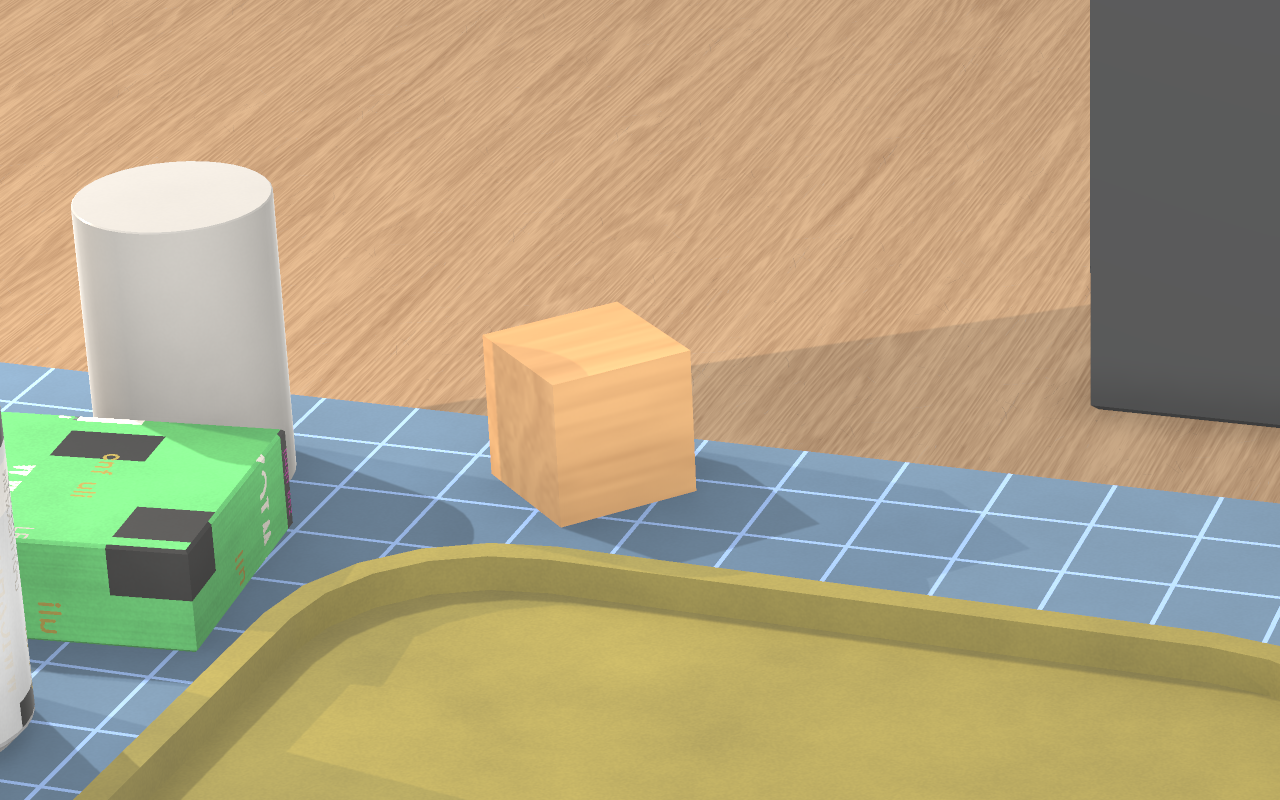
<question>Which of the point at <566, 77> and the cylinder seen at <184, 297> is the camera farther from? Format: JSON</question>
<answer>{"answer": "point at <566, 77>"}</answer>
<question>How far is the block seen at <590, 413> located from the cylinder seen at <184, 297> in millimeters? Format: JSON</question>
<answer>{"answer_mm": 106}</answer>
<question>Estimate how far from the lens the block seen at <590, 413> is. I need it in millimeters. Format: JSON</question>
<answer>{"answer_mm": 1048}</answer>
